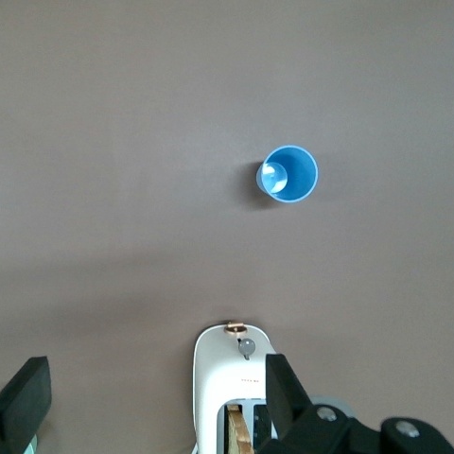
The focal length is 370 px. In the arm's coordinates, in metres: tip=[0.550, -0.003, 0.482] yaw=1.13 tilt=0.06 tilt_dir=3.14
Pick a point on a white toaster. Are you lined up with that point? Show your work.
White toaster: pixel (235, 388)
Spot straight below the gripper: (179, 245)
Error right in the image ≈ 0.073 m
Error up in the image ≈ -0.169 m
Image right, in the arm's axes = (cos(yaw), sin(yaw)) = (cos(1.13), sin(1.13)) = (0.427, 0.904)
Image up, in the arm's axes = (-sin(yaw), cos(yaw)) = (-0.904, 0.427)
Move = error right × image right + error up × image up = 0.073 × (0.427, 0.904) + (-0.169) × (-0.904, 0.427) = (0.184, -0.006) m
Goal = tip + move = (0.550, -0.003) + (0.184, -0.006) = (0.734, -0.009) m
Length of the move = √(0.184² + (-0.006)²) = 0.184 m
Lined up (within 0.02 m)? 0.184 ≥ 0.02, so no
